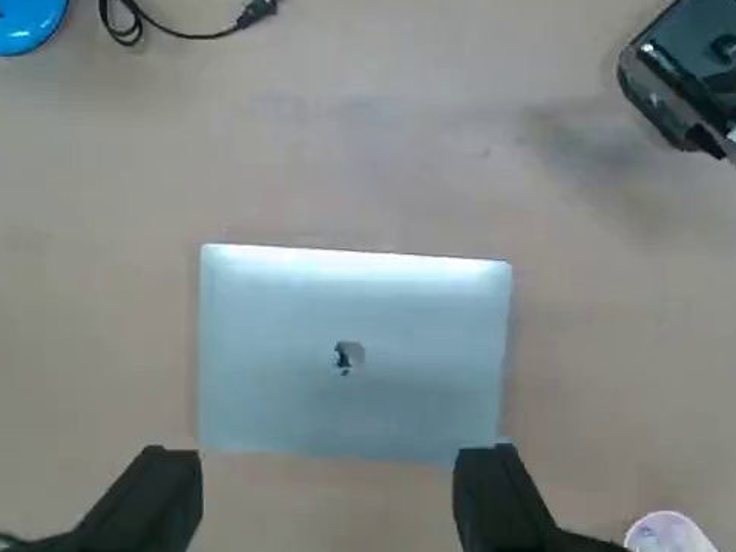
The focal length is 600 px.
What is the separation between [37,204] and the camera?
0.591 metres

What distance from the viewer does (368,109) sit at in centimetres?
56.4

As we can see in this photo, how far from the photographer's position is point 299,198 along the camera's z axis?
1.900 ft

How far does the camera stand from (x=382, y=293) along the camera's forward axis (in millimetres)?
577

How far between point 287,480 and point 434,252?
11.17 inches

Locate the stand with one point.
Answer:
(687, 65)

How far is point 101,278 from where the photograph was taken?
0.599 metres

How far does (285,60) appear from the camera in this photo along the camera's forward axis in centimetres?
56.0

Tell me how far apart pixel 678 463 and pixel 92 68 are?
0.704 meters

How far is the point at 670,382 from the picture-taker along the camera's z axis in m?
0.590

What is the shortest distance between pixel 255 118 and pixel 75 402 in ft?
1.147

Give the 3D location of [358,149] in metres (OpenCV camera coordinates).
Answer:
(-0.010, -0.122, 0.570)

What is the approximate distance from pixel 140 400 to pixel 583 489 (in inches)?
18.44

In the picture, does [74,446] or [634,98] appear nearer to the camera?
[634,98]

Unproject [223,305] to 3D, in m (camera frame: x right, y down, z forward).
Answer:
(-0.143, 0.030, 0.588)

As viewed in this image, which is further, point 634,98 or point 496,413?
point 496,413

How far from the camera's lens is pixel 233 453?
2.029 ft

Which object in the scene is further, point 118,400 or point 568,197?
point 118,400
